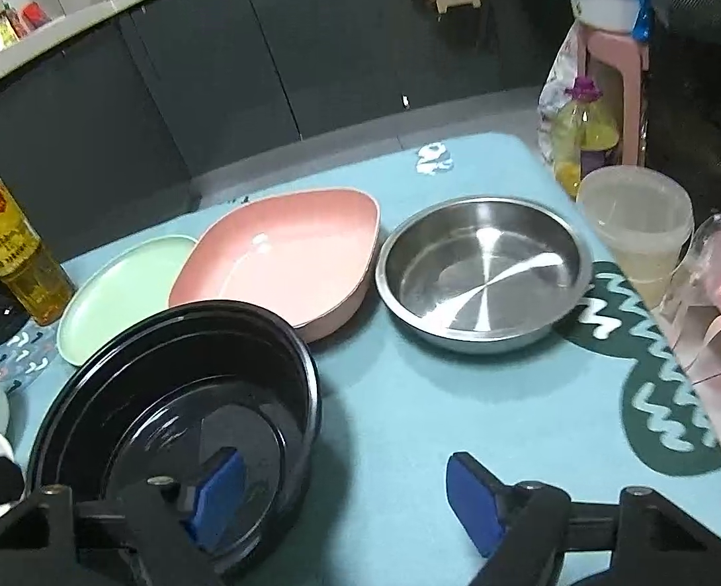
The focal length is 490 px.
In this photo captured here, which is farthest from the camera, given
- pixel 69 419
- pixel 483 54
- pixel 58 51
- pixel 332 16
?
pixel 483 54

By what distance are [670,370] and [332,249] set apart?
0.237 meters

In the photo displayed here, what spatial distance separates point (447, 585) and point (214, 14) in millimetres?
1498

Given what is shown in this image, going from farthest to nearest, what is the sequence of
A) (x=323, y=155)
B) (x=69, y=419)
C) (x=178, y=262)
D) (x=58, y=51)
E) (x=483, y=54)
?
(x=323, y=155) > (x=483, y=54) > (x=58, y=51) > (x=178, y=262) > (x=69, y=419)

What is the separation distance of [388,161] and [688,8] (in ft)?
1.827

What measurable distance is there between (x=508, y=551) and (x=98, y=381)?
25.0 centimetres

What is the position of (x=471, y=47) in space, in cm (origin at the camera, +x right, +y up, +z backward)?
(34.9, 77.7, -138.9)

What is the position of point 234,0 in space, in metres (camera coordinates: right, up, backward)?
(-0.354, 0.863, -1.219)

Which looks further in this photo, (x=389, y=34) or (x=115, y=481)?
(x=389, y=34)

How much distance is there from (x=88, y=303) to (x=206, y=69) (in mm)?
1207

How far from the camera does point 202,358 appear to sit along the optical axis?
26.9cm

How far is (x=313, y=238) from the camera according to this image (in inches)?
14.48

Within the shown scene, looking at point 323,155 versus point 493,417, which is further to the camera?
point 323,155

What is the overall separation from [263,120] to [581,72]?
3.161 ft

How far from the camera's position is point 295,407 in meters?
0.238

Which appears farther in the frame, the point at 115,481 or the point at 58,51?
the point at 58,51

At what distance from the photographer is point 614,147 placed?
97.5cm

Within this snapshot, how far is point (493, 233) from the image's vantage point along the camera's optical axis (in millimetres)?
317

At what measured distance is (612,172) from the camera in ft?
2.913

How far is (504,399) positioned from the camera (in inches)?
9.35

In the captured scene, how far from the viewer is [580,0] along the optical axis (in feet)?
2.800

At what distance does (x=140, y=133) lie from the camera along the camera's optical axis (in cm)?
125.3

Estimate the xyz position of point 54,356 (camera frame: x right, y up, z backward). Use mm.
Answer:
(-264, -50, -364)
